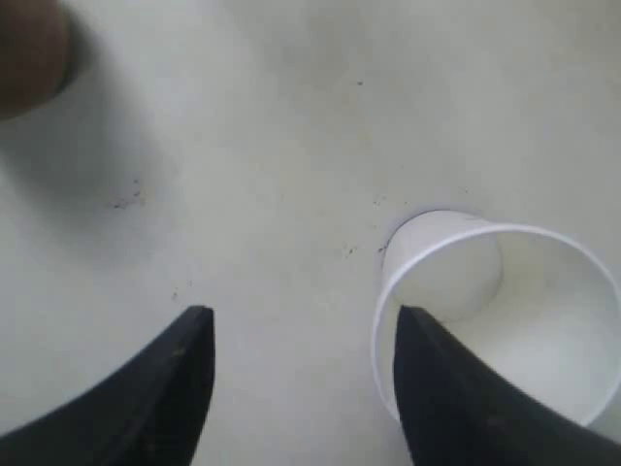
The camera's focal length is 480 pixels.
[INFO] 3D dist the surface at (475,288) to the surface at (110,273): 177 mm
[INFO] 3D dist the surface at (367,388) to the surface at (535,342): 88 mm
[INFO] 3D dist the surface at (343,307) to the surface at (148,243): 100 mm
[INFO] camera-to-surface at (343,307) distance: 230 mm
